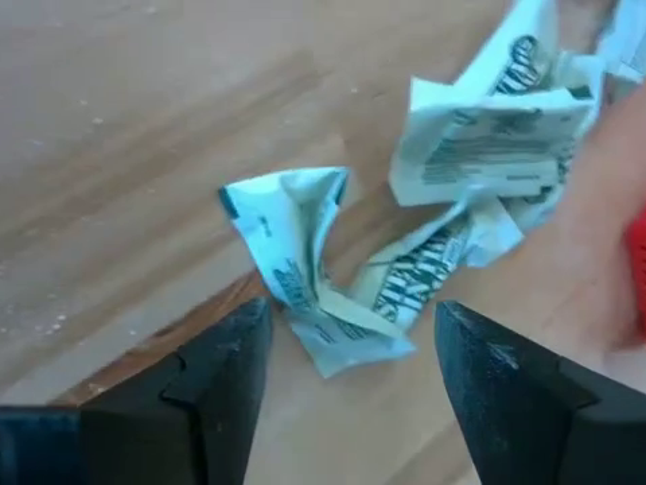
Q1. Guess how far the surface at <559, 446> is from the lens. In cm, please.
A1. 6.2

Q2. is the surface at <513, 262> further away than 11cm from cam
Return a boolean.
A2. True

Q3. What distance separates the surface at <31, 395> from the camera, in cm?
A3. 8.5

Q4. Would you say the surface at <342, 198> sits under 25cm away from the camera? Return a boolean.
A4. True

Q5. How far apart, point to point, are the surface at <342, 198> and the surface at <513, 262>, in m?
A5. 0.076

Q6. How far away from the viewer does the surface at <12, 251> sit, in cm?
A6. 7.8

